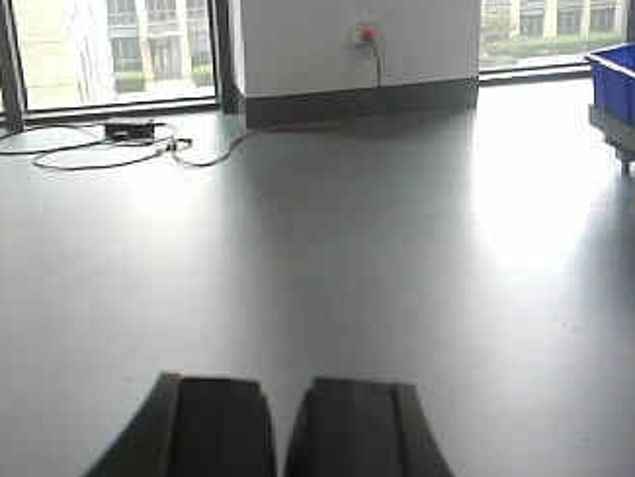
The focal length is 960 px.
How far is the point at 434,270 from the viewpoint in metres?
2.28

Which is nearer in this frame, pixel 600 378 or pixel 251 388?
pixel 251 388

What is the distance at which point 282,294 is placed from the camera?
2.19 m

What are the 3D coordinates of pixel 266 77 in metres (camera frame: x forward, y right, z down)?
(3.441, -0.181, -0.579)

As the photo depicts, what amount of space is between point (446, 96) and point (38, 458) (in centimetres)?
236.5

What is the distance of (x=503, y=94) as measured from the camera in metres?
3.73

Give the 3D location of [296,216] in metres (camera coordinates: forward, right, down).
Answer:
(2.637, -0.058, -0.062)

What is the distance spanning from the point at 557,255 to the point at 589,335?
39.9 centimetres

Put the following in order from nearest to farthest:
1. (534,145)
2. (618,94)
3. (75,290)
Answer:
1. (75,290)
2. (618,94)
3. (534,145)

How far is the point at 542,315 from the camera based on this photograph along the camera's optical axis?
206.9cm

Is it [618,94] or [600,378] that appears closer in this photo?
[600,378]

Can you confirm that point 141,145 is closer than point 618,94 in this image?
No

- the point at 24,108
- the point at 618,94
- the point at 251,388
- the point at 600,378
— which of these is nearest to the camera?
the point at 251,388

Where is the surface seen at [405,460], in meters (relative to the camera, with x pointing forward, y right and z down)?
(0.102, 0.009, 0.023)

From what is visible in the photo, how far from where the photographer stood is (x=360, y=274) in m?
2.28

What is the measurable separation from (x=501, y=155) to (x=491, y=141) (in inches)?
5.83

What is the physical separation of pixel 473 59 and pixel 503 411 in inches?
82.09

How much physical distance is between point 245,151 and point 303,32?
0.52 metres

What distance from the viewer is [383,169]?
2.99 m

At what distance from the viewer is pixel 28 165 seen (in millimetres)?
3161

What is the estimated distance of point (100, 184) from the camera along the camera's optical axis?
2941 millimetres

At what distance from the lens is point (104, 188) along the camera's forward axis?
290.0 centimetres

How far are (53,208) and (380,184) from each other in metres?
0.96
